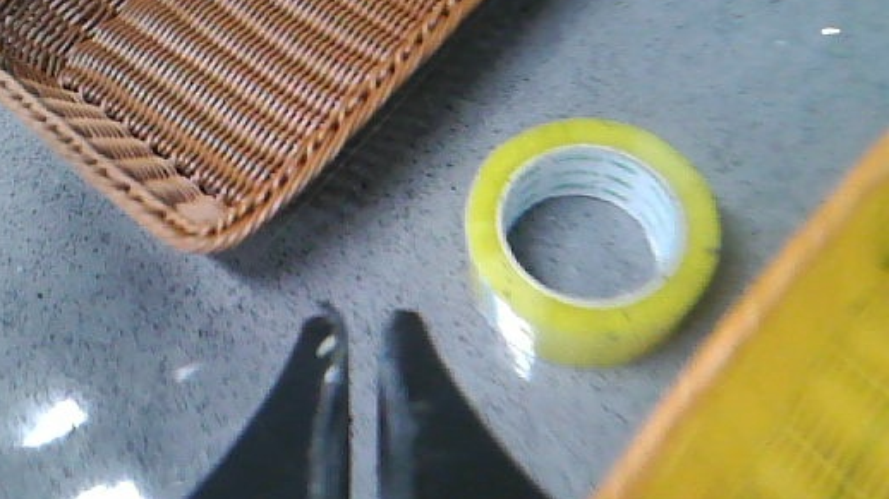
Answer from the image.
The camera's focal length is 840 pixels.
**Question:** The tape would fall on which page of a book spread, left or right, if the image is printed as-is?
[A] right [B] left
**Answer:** A

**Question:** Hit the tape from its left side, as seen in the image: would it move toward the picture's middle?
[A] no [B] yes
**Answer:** A

